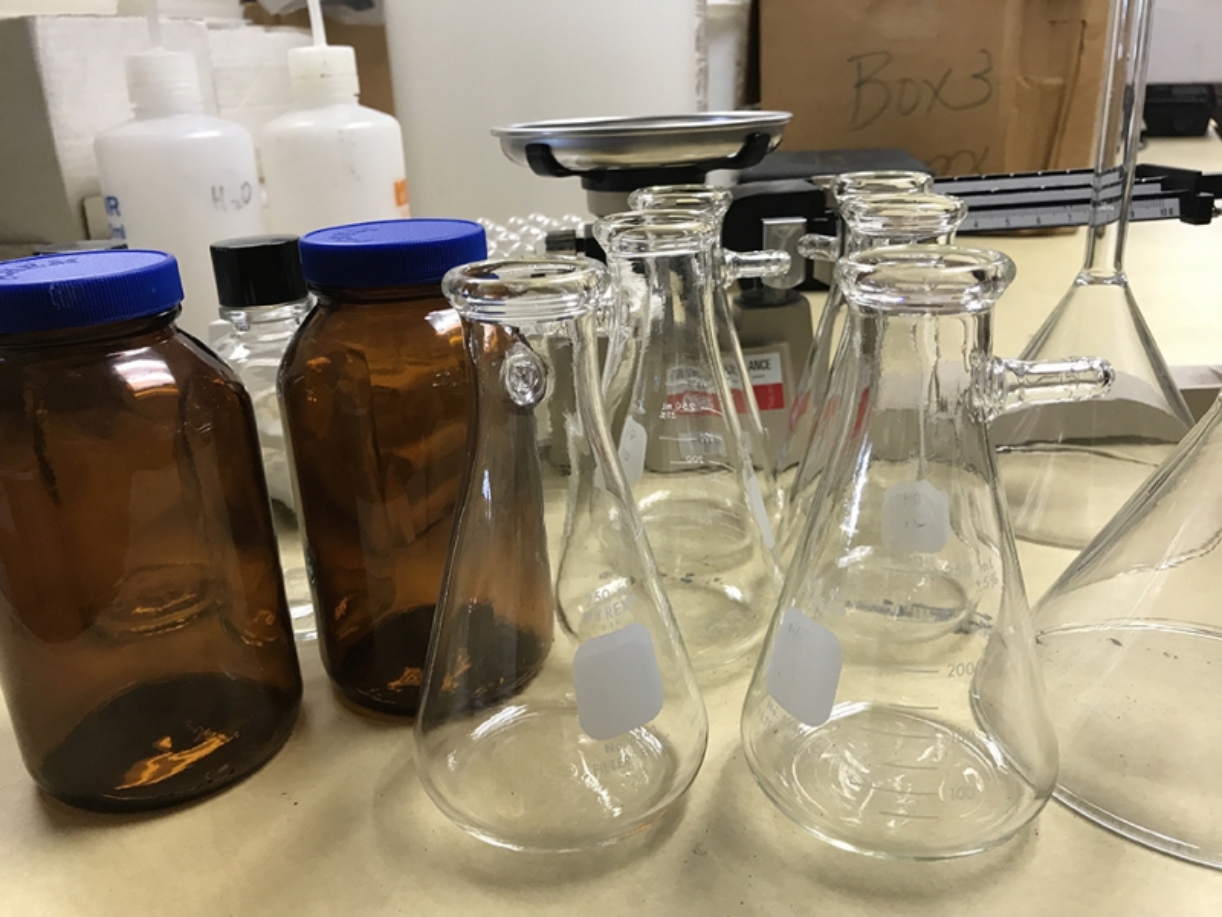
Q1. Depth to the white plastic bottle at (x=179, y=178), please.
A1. approximately 0.672 m

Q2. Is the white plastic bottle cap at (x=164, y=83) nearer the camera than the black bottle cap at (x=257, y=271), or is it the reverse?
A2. the black bottle cap

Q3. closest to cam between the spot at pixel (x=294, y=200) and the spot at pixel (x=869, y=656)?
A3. the spot at pixel (x=869, y=656)

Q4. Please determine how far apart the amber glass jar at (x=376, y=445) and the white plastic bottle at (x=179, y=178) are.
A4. approximately 0.235 m

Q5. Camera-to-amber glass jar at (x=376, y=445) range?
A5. approximately 0.518 m

